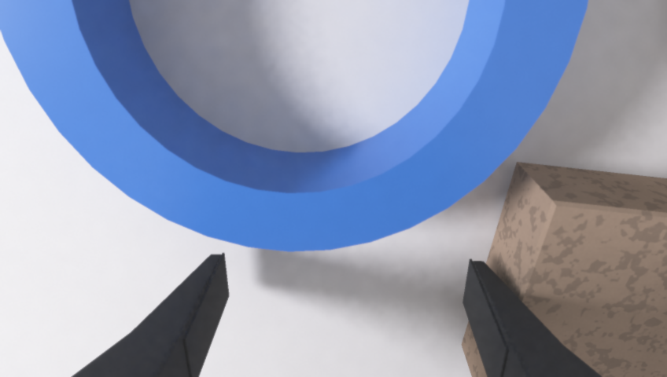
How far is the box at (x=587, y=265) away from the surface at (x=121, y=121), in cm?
approx. 10.4 cm
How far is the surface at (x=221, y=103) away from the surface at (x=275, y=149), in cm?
approx. 1.7 cm
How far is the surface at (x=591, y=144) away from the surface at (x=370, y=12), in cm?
approx. 6.5 cm
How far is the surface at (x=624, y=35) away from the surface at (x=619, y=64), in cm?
approx. 0.7 cm
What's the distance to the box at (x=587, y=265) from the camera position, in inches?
approx. 4.1 in
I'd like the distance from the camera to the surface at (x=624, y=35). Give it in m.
approx. 0.106 m
